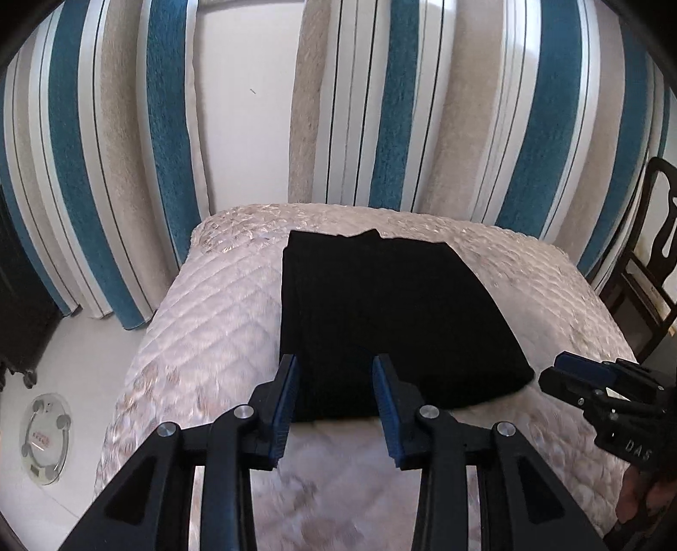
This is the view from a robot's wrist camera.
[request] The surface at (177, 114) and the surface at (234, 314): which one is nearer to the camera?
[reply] The surface at (234, 314)
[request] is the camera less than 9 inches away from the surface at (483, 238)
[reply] Nope
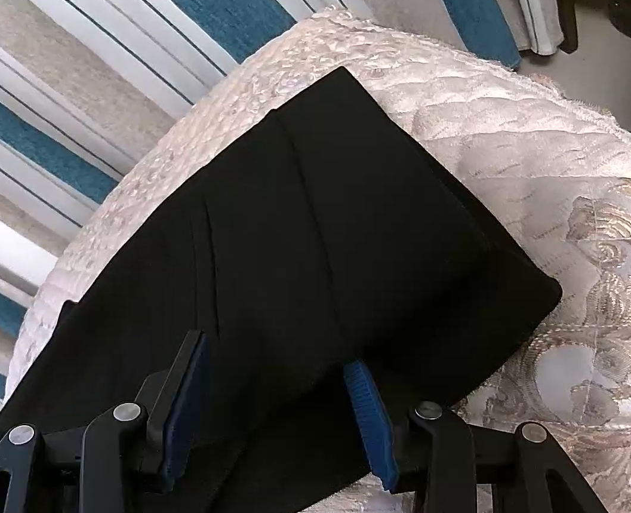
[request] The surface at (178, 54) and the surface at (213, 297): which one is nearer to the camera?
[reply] The surface at (213, 297)
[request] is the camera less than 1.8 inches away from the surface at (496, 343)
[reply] Nope
